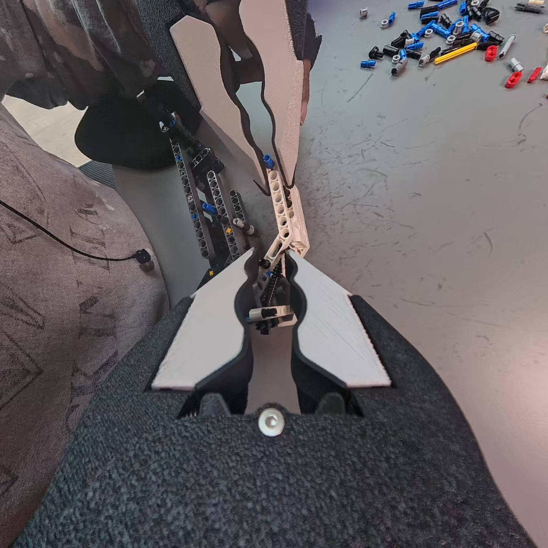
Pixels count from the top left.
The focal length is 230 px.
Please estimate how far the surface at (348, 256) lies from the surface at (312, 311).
13.2 centimeters

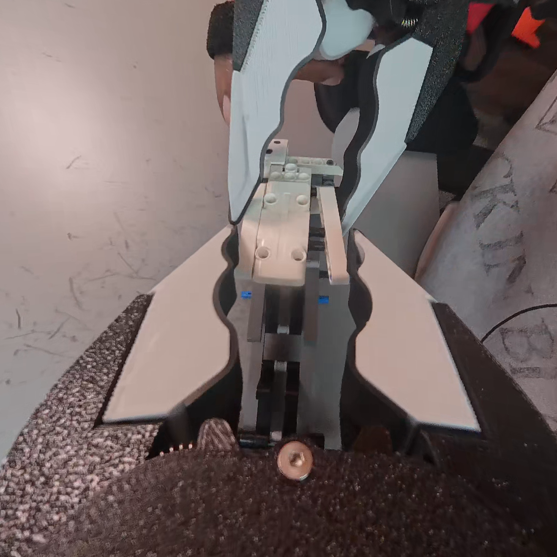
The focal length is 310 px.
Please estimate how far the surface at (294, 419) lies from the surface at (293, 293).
7.1 centimeters

